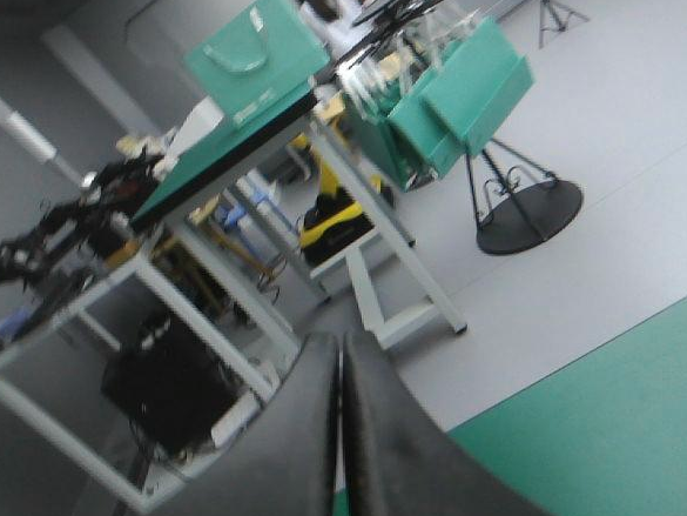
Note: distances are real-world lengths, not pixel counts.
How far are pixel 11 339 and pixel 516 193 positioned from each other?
2.08 m

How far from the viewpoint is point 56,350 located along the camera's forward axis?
2928 mm

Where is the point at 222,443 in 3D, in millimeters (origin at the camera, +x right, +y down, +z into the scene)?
(-463, 708, 2283)

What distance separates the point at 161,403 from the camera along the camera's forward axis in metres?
2.35

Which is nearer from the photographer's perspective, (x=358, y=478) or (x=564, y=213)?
(x=358, y=478)

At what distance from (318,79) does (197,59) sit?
457 millimetres

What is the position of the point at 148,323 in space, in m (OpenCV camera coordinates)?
(-0.791, 0.265, 2.382)

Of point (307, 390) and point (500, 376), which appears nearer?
point (307, 390)

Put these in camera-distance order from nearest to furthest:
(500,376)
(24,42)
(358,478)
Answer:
(358,478)
(500,376)
(24,42)

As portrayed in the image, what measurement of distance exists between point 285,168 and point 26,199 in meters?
2.74

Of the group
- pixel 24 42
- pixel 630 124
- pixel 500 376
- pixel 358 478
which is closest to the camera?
pixel 358 478

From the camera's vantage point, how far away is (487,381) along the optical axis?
1.95 metres

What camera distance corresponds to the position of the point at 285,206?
504.0 centimetres

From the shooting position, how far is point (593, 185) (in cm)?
250.6

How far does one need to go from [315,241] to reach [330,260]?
12.18 inches

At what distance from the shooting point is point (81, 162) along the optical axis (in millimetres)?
4381

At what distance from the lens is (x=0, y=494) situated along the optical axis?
2331 millimetres

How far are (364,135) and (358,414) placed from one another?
2.19m

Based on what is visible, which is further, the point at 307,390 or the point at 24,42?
the point at 24,42

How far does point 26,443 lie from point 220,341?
1.16 m

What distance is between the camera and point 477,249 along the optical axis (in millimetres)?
2664

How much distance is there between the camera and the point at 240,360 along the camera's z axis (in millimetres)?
2132

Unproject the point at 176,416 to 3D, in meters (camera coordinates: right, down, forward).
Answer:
(-0.670, 0.635, 2.389)
